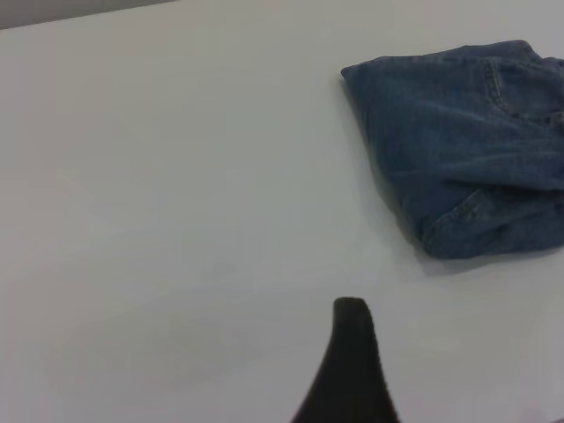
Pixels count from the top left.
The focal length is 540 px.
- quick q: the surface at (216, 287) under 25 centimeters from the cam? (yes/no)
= No
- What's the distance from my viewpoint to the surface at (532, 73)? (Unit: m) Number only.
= 0.560
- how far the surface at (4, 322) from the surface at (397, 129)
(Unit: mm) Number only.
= 387
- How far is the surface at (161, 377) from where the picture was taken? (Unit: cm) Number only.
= 42.0
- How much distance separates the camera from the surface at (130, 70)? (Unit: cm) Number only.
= 60.3
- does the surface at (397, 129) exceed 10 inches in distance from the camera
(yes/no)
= Yes
